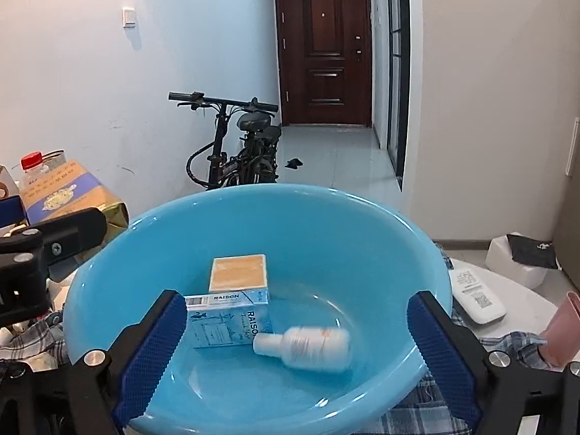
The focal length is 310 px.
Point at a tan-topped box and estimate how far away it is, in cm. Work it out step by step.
Position in the image: (239, 272)
Endpoints: (210, 276), (266, 271)
Apparent size = sqrt((266 - 210)**2 + (276 - 271)**2) = 56 px
Physical size ~ 5.9 cm
Depth = focal length * physical size / apparent size = 310 * 5.9 / 56 = 32.7 cm
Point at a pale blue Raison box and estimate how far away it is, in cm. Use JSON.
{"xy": [229, 320], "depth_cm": 27.7}
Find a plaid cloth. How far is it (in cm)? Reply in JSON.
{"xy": [404, 434], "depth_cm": 19.5}
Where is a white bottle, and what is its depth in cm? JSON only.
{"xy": [305, 345], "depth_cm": 24.7}
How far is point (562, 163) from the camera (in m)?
1.211
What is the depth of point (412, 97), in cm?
144.7
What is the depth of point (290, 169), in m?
2.806
